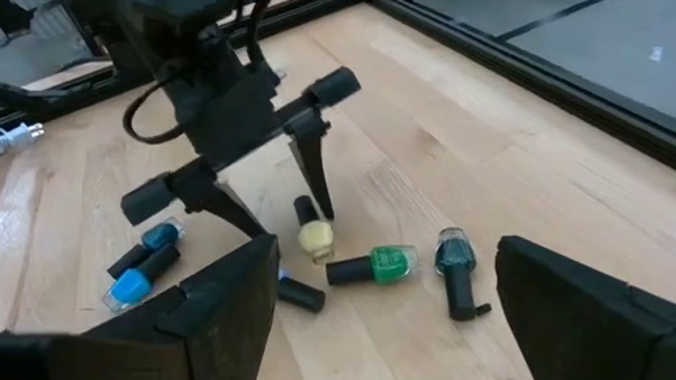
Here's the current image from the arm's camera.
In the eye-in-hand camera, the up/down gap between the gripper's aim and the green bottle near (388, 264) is 9.5 cm down.
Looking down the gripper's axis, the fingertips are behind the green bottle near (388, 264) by 14.3 cm.
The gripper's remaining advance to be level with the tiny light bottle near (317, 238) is 17.2 cm.
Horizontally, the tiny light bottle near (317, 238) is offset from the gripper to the left.
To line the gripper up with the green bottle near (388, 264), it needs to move 1.9 cm right.
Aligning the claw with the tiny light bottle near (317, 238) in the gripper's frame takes 3.0 cm left and 9.2 cm down.
